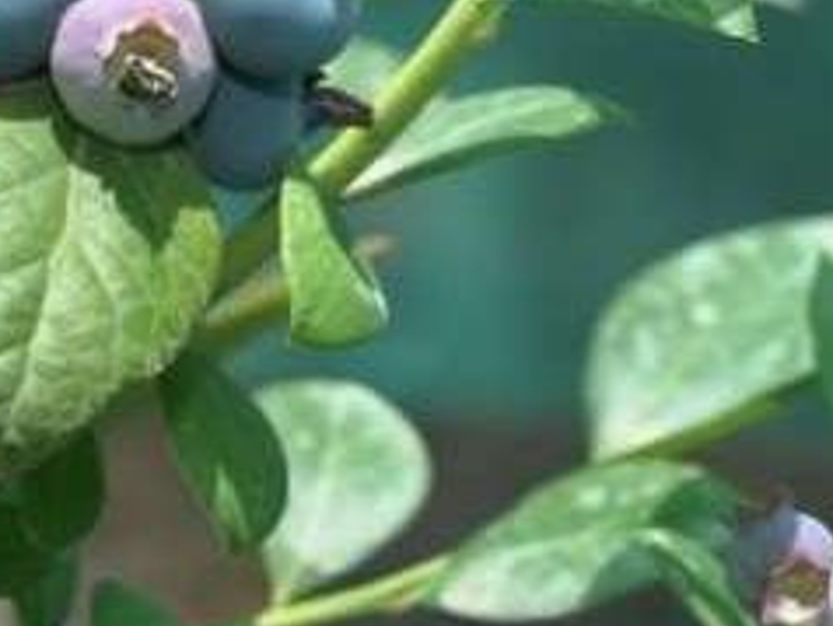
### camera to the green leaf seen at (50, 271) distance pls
It's 443 mm away.

